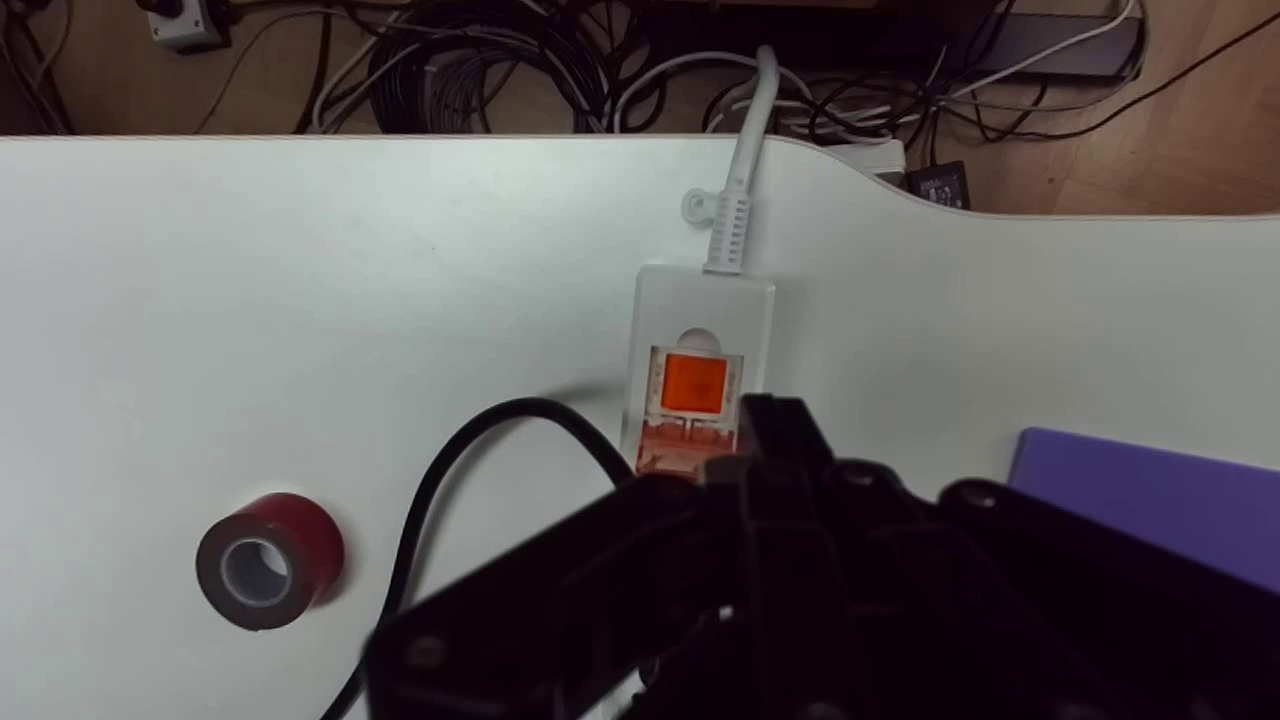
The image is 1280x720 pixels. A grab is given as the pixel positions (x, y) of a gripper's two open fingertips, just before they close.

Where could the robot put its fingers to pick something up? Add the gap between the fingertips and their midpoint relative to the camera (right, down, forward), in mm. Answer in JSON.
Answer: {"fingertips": [[225, 488], [333, 616]], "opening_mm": 72, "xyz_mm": [-157, 82, 318]}

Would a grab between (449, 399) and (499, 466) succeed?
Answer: Yes

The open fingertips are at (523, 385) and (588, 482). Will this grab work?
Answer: No

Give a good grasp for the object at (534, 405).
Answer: [[435, 416], [486, 477]]

